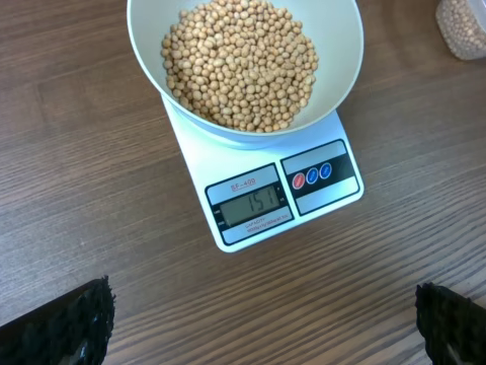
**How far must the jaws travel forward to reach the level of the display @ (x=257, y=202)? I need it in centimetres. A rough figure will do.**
Close to 19 cm.

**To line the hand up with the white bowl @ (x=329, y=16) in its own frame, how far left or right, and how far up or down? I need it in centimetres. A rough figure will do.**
Go 5 cm right and 8 cm up.

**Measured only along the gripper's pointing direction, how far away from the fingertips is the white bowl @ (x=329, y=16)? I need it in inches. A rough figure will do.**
About 9 in.

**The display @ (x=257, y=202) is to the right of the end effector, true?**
No

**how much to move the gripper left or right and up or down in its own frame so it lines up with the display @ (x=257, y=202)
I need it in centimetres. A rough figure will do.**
The gripper should go 1 cm left and 7 cm down.

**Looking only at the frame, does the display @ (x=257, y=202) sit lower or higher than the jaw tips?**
In the frame, the display @ (x=257, y=202) appears higher than the jaw tips.

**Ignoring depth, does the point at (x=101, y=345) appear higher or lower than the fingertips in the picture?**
In the picture, the point at (x=101, y=345) appears lower than the fingertips.

